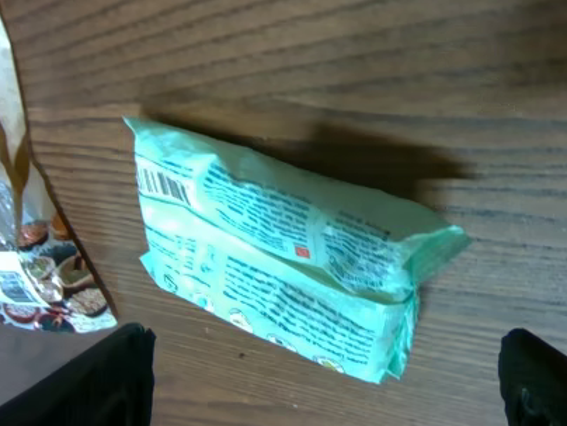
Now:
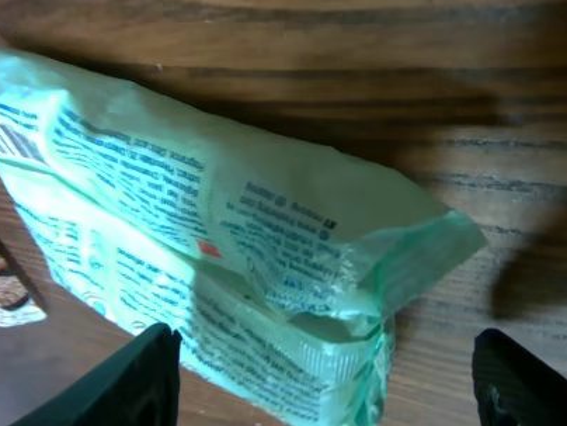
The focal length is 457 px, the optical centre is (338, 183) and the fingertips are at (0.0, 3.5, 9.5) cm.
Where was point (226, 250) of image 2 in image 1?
[316, 252]
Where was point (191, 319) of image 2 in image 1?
[278, 302]
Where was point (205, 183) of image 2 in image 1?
[312, 211]
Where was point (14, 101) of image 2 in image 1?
[178, 160]
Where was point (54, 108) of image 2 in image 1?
[206, 165]
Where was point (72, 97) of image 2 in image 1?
[219, 158]
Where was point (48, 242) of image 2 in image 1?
[171, 254]
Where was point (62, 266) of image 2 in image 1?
[178, 271]
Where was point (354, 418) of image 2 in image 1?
[388, 365]
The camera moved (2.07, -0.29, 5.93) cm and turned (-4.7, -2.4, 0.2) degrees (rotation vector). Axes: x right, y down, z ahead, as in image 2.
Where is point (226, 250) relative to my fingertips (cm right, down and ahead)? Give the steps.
Same point in image 1: (316, 252)
Lens distortion: small
Corrected for the turn = (316, 252) rotated by (4.7, 2.4, -0.2) degrees = (335, 214)
Parallax in x = 335 - 226 = 109 px
Pixels from centre = 335 - 338 = -3 px
Depth = (focal length × move right - pixels from centre × move ahead) / parallax = (457 × 2.07 - (-3) × 5.93) / 109 = (945.99 - (-17.79)) / 109 = 963.78 / 109 = 8.8 cm
Right of the camera = (x - centre x) × depth / focal length = (226 - 338) × 8.8 / 457 = -2.2 cm
Down from the camera = (y - centre y) × depth / focal length = (250 - 183) × 8.8 / 457 = 1.3 cm
Offset = (right, down, depth) - fingertips = (-2.2, 1.3, 8.8) - (0.0, 3.5, 9.5) = (-2.2, -2.2, -0.7) cm
Between the fingers? no
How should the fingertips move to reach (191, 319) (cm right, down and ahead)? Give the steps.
Same point in image 1: (278, 302)
Lens distortion: small
Corrected for the turn = (278, 302) rotated by (4.7, 2.4, -0.2) degrees = (299, 262)
Parallax in x = 299 - 191 = 108 px
Pixels from centre = 299 - 338 = -39 px
Depth = (focal length × move right - pixels from centre × move ahead) / parallax = (457 × 2.07 - (-39) × 5.93) / 108 = (945.99 - (-231.27)) / 108 = 1177.26 / 108 = 10.9 cm
Right of the camera = (x - centre x) × depth / focal length = (191 - 338) × 10.9 / 457 = -3.5 cm
Down from the camera = (y - centre y) × depth / focal length = (319 - 183) × 10.9 / 457 = 3.2 cm
Offset = (right, down, depth) - fingertips = (-3.5, 3.2, 10.9) - (0.0, 3.5, 9.5) = (-3.5, -0.3, 1.4) cm
Between the fingers? maybe
